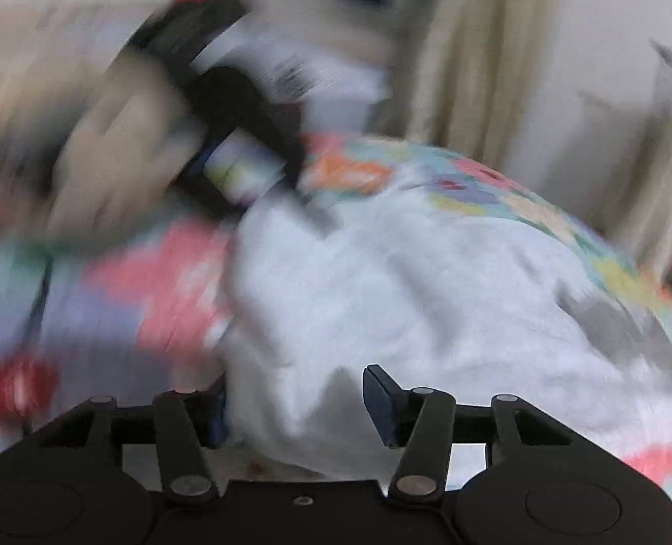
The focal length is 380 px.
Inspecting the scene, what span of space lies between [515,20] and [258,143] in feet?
3.58

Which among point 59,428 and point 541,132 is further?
point 541,132

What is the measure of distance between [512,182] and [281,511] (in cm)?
78.3

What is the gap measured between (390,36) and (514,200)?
72.2 cm

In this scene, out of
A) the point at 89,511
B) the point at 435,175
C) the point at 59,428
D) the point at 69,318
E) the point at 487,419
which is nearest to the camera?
the point at 89,511

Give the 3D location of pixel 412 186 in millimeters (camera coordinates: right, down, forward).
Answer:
(103, -116, 500)

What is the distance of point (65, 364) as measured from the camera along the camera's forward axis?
0.475 feet

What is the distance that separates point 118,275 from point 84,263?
3.0cm

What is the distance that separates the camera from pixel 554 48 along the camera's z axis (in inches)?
41.71

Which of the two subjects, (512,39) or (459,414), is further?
(512,39)

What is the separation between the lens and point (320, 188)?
0.41 meters

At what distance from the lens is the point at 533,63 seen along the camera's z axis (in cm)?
104.4

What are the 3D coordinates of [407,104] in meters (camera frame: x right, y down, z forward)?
(0.191, -0.436, 0.921)

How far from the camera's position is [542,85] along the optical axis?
1.14m

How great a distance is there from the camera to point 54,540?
0.03m

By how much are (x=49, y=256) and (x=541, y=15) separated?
147.3 centimetres

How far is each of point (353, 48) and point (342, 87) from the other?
47.6 cm

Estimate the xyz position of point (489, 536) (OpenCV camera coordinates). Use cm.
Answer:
(2.3, 3.7, 4.2)

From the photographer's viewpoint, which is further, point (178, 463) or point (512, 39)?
point (512, 39)

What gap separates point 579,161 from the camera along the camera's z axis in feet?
3.60

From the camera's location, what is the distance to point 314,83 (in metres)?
0.59

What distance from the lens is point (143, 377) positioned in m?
0.15

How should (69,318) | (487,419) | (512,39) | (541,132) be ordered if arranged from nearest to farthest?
(487,419)
(69,318)
(512,39)
(541,132)
